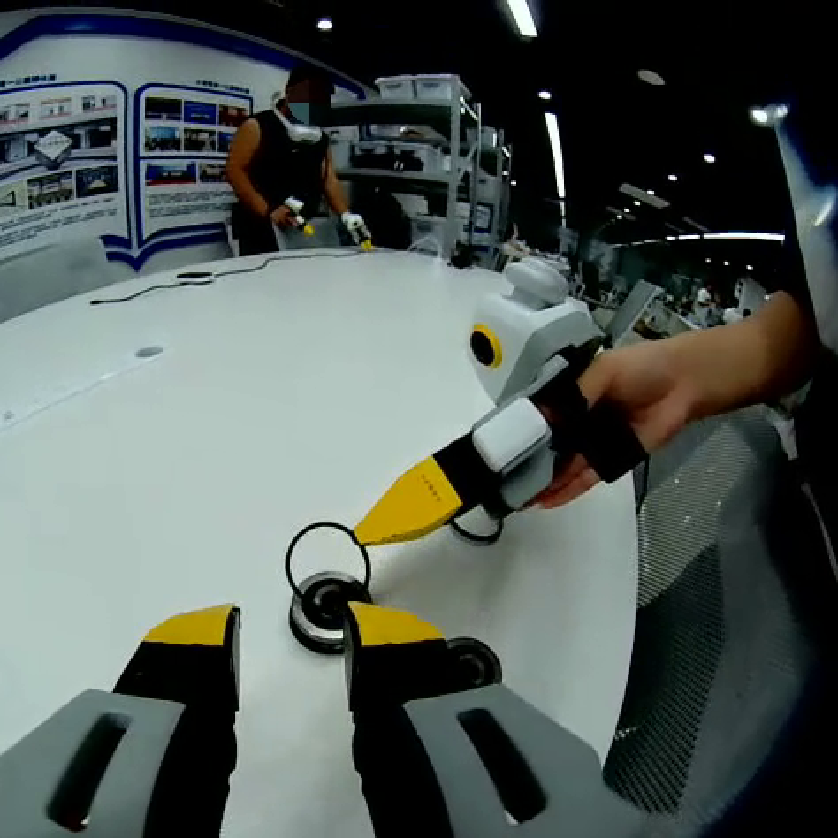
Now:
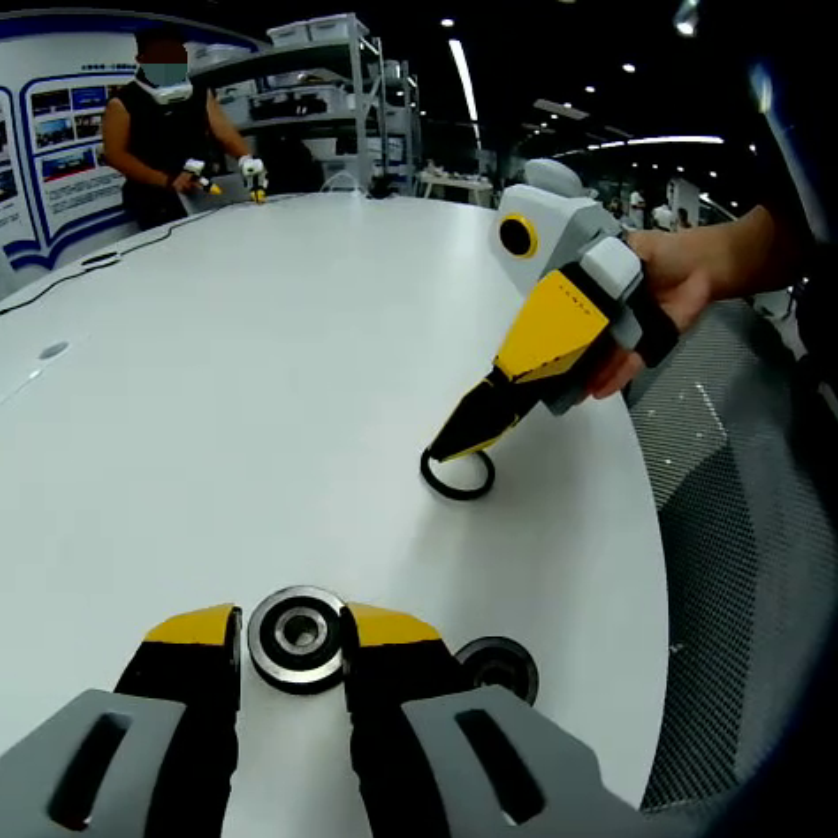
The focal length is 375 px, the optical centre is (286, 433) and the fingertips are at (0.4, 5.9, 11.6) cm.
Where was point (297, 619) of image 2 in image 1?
[332, 593]
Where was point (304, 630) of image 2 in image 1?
[336, 602]
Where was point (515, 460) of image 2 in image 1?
[523, 521]
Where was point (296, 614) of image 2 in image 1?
[331, 589]
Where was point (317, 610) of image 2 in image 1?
[347, 590]
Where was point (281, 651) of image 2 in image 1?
[318, 614]
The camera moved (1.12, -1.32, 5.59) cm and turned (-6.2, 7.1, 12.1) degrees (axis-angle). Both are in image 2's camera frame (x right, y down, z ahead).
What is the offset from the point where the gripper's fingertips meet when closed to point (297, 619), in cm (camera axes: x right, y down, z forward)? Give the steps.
In image 1: (332, 593)
Lens distortion: noticeable, but triangulation still works here
Corrected for the turn = (332, 593) rotated by (6.2, -7.1, -12.1) degrees = (311, 538)
Shift in y = 538 - 619 = -81 px
Pixels from centre = 538 - 433 = 105 px
Depth = (focal length * move down - pixels from centre * move ahead) / shift = (375 * (-1.32) - 105 * 5.59) / (-81) = (-495 - 586.95) / (-81) = -1081.95 / (-81) = 13.4 cm
Right of the camera ≈ 0.4 cm
Down from the camera ≈ 7.3 cm
From the fingertips = (right, down, depth) - fingertips = (0.4, 7.3, 13.4) - (0.4, 5.9, 11.6) = (0.0, 1.4, 1.8) cm
Is that point where the fingertips would close? no
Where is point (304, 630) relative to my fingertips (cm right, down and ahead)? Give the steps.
In image 1: (336, 602)
Lens distortion: noticeable, but triangulation still works here
Corrected for the turn = (336, 602) rotated by (6.2, -7.1, -12.1) degrees = (317, 545)
Shift in y = 545 - 630 = -85 px
Pixels from centre = 545 - 433 = 112 px
Depth = (focal length * move down - pixels from centre * move ahead) / shift = (375 * (-1.32) - 112 * 5.59) / (-85) = (-495 - 626.08) / (-85) = -1121.08 / (-85) = 13.2 cm
Right of the camera ≈ 0.7 cm
Down from the camera ≈ 7.7 cm
From the fingertips = (right, down, depth) - fingertips = (0.7, 7.7, 13.2) - (0.4, 5.9, 11.6) = (0.3, 1.8, 1.6) cm
Is that point where the fingertips would close? no
